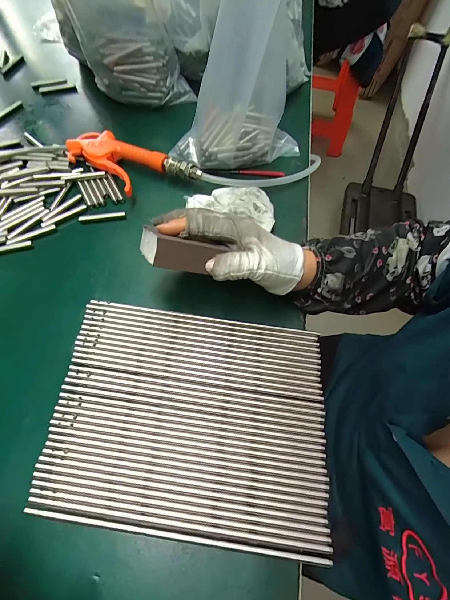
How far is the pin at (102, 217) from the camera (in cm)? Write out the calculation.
Edges: (78, 220), (126, 215)
Physical size ≈ 6.2 cm
Size in the image = √((126 − 78)² + (220 − 215)²) = 48 px
Focal length ≈ 290 px
Depth = focal length × physical size ÷ size in the image = 290 × 6.2 ÷ 48 = 37.5 cm
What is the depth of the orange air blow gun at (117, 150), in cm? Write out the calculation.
Edges: (86, 133), (199, 179)
Physical size ≈ 16.4 cm
Size in the image = √((199 − 86)² + (179 − 133)²) = 122 px
Depth = focal length × physical size ÷ size in the image = 290 × 16.4 ÷ 122 = 39.0 cm
